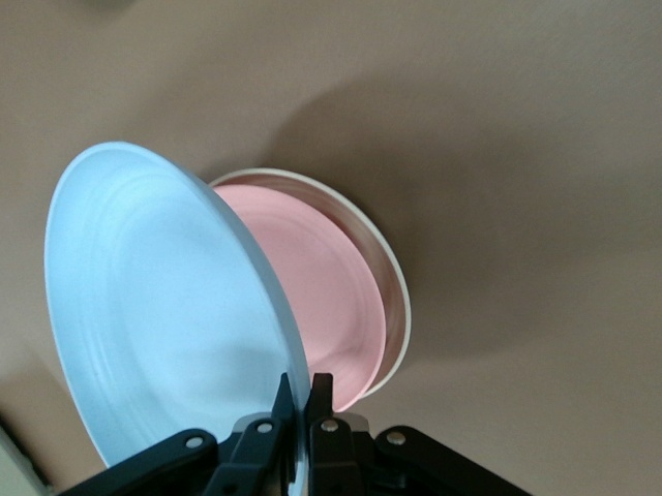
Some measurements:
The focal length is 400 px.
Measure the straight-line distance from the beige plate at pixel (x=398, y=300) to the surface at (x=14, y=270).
about 47.6 centimetres
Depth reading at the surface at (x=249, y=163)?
about 29.1 centimetres
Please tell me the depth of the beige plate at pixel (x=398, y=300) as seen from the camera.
about 25.7 centimetres
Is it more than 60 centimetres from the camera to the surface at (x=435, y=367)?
nope
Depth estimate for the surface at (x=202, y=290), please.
about 19.9 centimetres
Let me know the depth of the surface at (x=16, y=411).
about 60.6 centimetres
